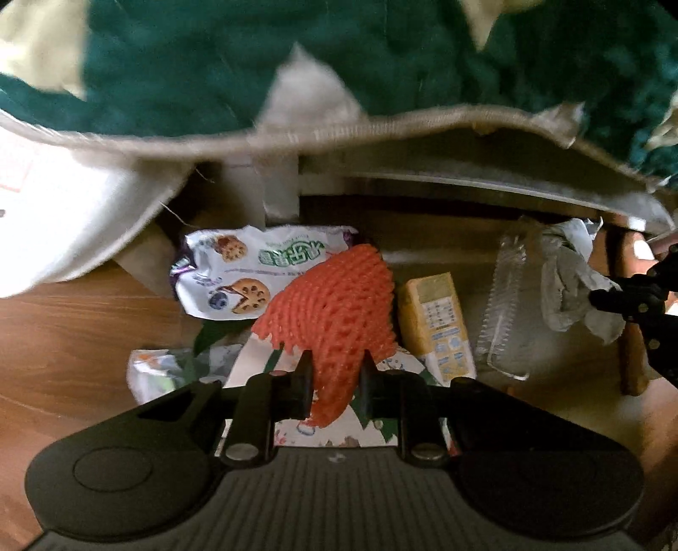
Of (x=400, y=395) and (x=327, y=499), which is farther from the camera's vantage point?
(x=400, y=395)

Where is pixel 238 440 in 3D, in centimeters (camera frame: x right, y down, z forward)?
(-2.2, 3.6, 6.3)

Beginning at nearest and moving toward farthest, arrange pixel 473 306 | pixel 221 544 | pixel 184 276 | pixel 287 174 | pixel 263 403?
pixel 221 544 < pixel 263 403 < pixel 287 174 < pixel 184 276 < pixel 473 306

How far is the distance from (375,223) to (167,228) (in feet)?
0.687

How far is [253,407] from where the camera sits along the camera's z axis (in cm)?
7.8

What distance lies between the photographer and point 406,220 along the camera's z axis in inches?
12.58

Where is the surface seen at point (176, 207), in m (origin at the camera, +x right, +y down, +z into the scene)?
(-0.168, -0.078, 0.300)

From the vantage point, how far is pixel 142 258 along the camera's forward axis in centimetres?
23.1

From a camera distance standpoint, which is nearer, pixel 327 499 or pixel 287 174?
pixel 327 499

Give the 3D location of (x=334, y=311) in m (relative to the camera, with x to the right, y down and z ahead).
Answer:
(0.000, 0.013, 0.139)

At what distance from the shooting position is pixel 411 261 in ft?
1.020

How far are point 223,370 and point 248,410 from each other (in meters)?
0.177

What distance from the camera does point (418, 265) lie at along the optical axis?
31.1 centimetres

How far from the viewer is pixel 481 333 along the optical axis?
0.983 ft

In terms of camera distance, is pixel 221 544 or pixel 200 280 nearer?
pixel 221 544

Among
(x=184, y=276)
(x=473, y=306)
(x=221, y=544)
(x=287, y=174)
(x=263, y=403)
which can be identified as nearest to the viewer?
(x=221, y=544)

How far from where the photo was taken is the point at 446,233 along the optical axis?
0.321 meters

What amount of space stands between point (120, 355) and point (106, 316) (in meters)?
0.045

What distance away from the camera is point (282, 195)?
0.790ft

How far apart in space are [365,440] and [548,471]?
0.154 meters

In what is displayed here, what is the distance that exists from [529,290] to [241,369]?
1.026ft

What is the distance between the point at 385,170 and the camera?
214mm

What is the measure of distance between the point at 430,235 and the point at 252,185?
7.60 inches
